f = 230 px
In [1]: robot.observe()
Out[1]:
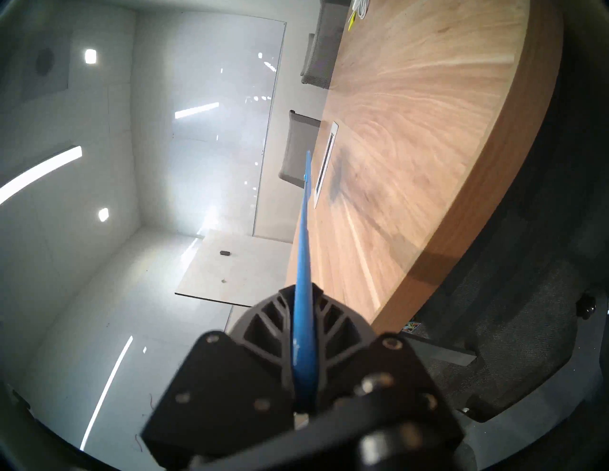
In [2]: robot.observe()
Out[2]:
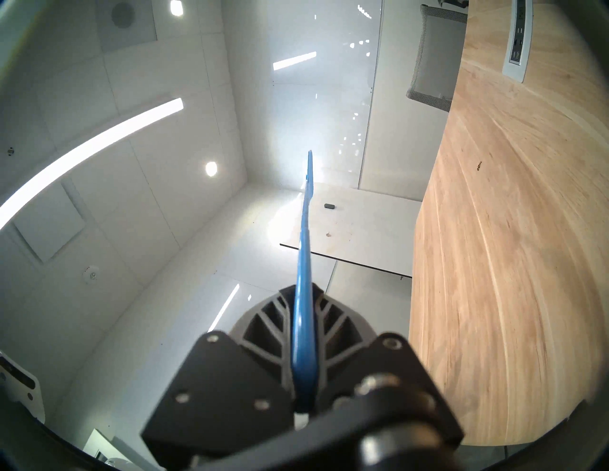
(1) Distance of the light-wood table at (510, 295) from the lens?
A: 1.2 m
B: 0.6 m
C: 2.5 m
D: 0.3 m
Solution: D
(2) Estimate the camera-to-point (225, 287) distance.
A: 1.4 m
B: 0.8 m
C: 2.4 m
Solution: C
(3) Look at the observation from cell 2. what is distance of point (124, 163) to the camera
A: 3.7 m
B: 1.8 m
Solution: B
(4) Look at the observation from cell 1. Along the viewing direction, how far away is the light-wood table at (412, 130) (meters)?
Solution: 0.2 m.
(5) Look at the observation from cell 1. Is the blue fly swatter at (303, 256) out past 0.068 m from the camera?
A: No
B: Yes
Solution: B
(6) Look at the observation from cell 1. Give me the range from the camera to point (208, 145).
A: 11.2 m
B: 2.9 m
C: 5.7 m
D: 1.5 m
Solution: B
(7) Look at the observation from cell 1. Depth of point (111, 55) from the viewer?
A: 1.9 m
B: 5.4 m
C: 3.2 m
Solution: A
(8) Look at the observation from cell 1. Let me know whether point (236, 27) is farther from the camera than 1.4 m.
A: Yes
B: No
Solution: A
